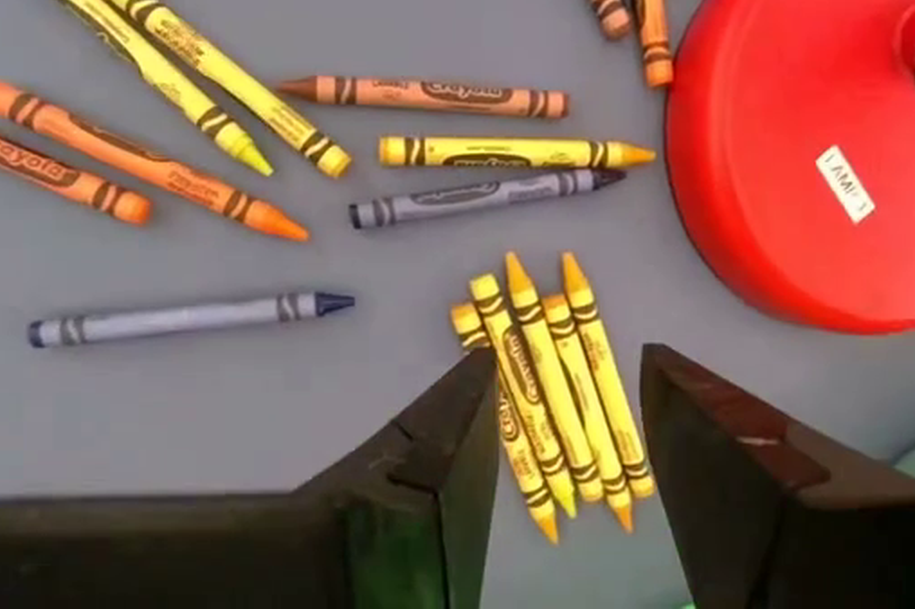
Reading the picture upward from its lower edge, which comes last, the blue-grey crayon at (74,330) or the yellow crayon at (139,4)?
the yellow crayon
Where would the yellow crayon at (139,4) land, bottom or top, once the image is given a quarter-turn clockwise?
top
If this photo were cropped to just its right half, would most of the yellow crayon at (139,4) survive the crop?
no
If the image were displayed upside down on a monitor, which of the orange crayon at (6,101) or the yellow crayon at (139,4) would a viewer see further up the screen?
the orange crayon
